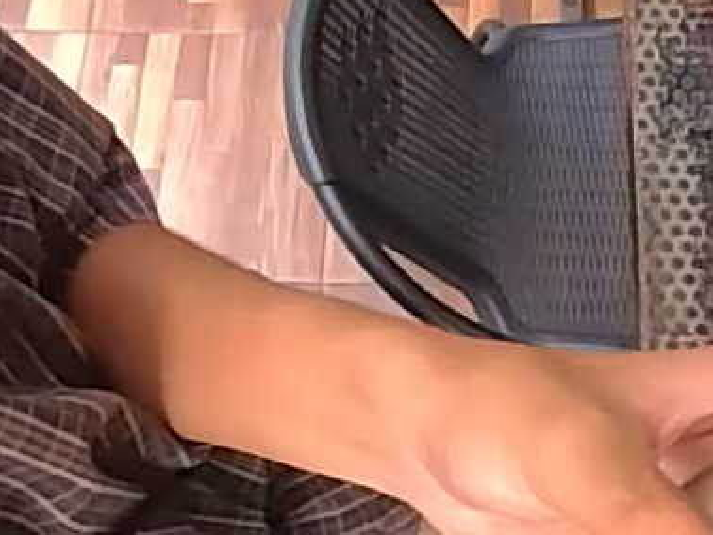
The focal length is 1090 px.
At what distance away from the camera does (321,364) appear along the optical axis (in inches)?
12.80

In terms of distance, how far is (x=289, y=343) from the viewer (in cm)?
33.7

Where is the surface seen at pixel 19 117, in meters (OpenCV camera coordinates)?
(-0.119, -0.054, 0.393)

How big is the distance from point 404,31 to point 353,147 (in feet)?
0.539

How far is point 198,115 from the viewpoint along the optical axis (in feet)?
5.750

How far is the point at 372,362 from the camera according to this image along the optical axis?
306mm

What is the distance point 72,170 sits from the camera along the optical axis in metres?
0.410

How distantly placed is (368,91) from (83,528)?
0.711 metres

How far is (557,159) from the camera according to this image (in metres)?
1.245

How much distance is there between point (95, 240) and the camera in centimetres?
41.7

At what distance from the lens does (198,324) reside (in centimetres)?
37.6

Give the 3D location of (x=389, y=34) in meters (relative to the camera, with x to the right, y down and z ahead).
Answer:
(0.032, -0.227, 1.044)

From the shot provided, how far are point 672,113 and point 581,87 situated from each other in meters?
0.460

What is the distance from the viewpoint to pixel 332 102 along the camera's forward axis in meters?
0.961

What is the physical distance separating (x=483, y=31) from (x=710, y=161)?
0.575 m

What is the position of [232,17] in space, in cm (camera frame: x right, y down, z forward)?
(-20.5, -41.7, 179.7)
